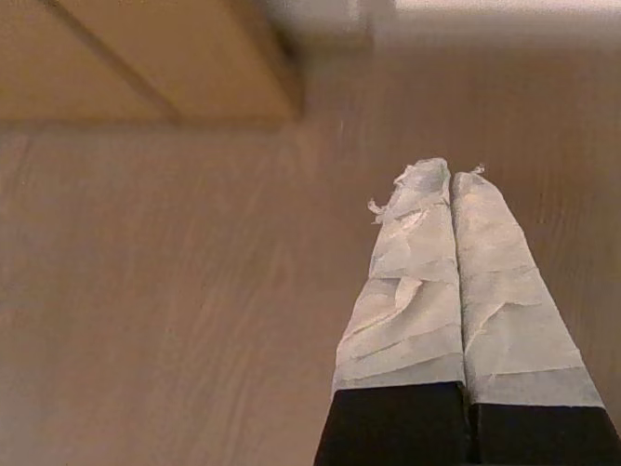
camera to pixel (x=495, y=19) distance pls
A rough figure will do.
about 0.70 meters
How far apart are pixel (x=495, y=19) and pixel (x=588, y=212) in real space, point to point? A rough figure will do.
about 0.26 meters
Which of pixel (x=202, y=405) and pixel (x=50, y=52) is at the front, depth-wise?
pixel (x=50, y=52)
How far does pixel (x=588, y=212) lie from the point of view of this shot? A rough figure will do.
about 0.66 meters
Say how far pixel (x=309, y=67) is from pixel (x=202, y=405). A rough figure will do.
about 0.43 meters
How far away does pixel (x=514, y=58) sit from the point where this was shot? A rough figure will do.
about 0.72 meters
